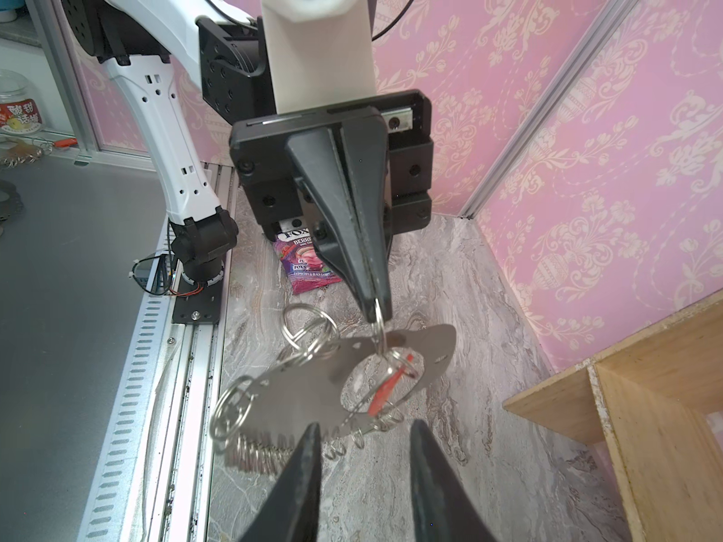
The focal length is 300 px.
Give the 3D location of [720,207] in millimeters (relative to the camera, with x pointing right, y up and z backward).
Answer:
(588, 97, -489)

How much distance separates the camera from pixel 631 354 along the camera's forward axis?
0.42m

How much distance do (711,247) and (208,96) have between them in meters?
0.76

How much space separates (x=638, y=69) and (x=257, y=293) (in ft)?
2.86

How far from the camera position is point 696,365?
0.41m

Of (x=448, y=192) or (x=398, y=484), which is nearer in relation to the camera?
(x=398, y=484)

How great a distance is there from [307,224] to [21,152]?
0.78 metres

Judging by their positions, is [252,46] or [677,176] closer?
[252,46]

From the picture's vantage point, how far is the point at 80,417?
40.5 centimetres

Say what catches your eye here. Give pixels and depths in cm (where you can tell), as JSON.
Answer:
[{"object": "marble table", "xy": [492, 446], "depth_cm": 56.4}, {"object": "split ring", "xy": [380, 328]}, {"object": "red-tagged key", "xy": [391, 382]}, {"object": "flat crescent keyring", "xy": [300, 389]}]

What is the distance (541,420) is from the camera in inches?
24.06

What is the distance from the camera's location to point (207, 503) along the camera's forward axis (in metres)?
0.40

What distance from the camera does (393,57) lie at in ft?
2.11

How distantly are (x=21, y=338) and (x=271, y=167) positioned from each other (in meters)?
0.53

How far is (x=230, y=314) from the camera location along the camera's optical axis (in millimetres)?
547

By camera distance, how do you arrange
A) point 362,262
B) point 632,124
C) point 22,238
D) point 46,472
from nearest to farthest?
point 362,262
point 46,472
point 22,238
point 632,124

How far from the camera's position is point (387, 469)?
0.48 meters

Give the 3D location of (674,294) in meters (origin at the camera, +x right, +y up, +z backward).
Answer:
(0.559, -0.039, -0.538)
